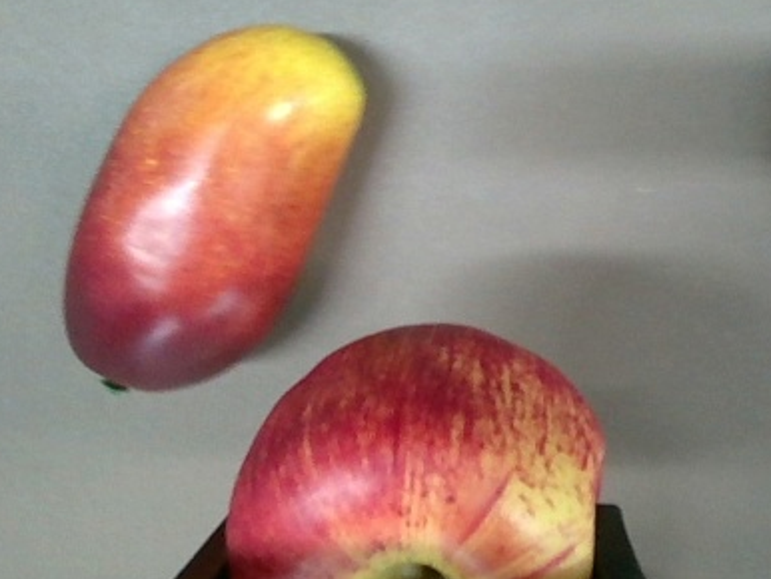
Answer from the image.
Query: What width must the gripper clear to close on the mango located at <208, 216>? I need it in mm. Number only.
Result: 61
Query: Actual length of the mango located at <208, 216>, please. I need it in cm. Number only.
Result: 11.4
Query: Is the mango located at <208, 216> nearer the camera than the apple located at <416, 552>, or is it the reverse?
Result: apple
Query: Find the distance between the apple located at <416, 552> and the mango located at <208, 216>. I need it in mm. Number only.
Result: 120
